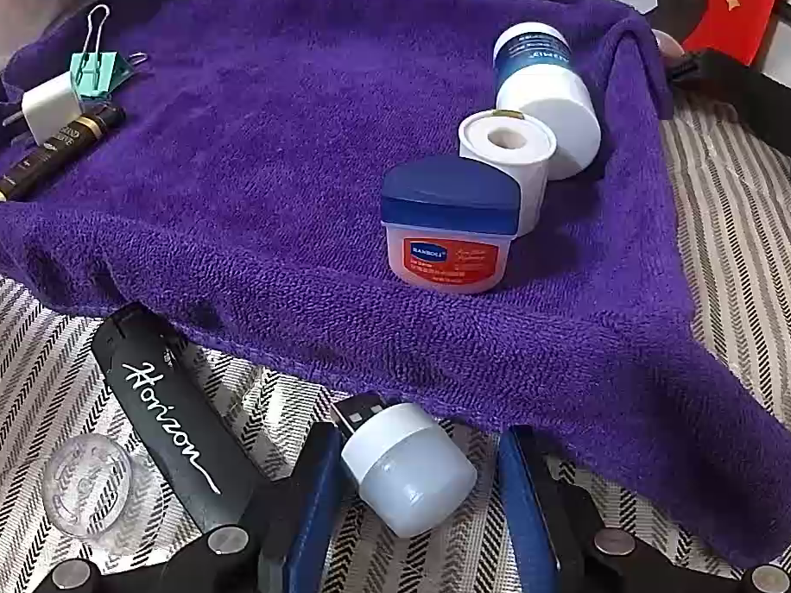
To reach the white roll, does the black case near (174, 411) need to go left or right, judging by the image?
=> right
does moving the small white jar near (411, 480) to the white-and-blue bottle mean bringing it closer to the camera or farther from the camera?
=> farther
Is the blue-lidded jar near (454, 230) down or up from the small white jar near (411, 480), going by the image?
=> up
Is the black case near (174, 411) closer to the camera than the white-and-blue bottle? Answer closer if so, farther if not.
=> closer
